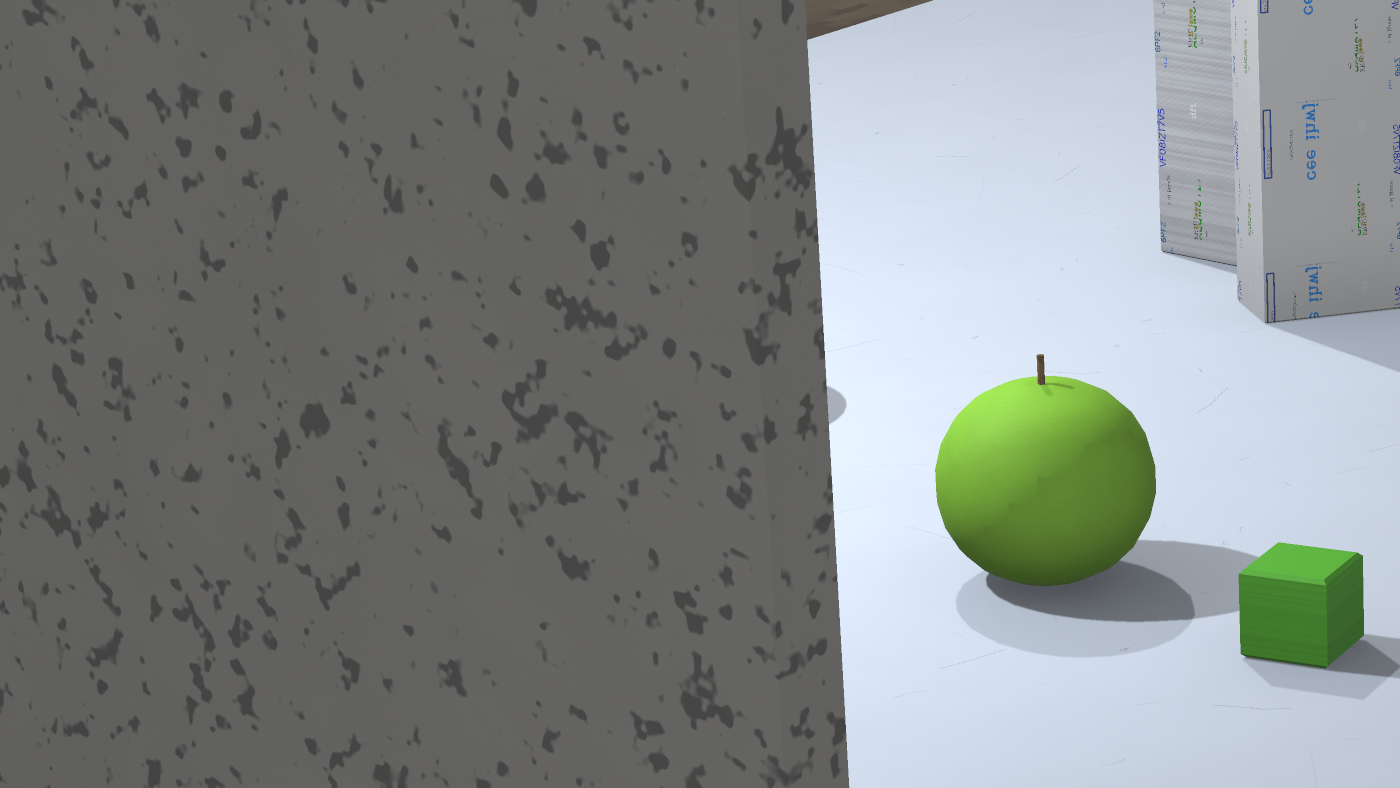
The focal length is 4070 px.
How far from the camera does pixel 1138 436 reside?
137.8 cm

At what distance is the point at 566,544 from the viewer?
0.85 m

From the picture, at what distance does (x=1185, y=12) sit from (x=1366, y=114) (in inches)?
4.69

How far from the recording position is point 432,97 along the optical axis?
2.748 ft

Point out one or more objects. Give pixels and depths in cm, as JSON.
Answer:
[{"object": "block", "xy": [1301, 604], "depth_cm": 130.2}]

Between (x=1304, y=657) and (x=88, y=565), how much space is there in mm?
488

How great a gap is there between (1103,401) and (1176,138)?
41.3 centimetres

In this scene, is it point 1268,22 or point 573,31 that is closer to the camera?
point 573,31

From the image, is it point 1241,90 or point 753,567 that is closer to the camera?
point 753,567

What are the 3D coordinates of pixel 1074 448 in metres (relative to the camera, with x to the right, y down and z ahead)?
(0.125, 0.018, 1.359)

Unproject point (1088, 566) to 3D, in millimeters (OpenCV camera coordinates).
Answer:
(131, 58, 1373)

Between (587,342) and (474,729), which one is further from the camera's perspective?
(474,729)

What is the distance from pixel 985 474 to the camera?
4.475 ft

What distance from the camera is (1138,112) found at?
2044 millimetres

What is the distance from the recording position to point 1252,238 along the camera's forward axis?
1.68 m

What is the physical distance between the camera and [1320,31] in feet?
5.40

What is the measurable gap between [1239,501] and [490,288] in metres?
0.67

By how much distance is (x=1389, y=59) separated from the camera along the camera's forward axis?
1.65 m
